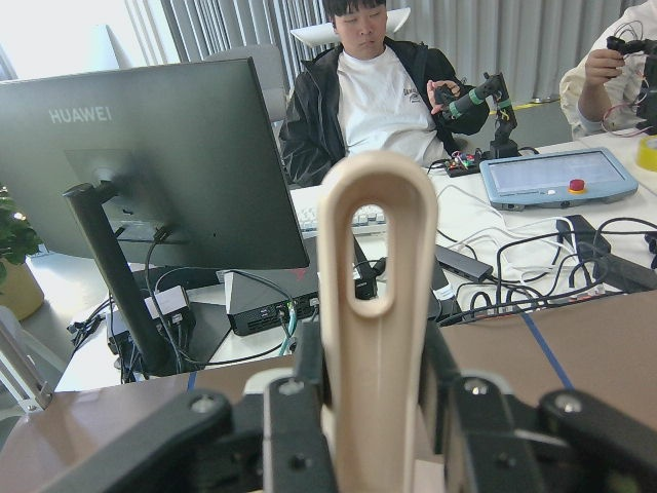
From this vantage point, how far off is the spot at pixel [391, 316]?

0.143 meters

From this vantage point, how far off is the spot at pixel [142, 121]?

0.693 meters

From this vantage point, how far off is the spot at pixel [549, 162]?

1.506 meters

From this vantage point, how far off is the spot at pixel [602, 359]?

0.656 meters

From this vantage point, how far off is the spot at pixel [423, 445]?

0.294 meters

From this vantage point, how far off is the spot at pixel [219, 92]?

0.630 meters

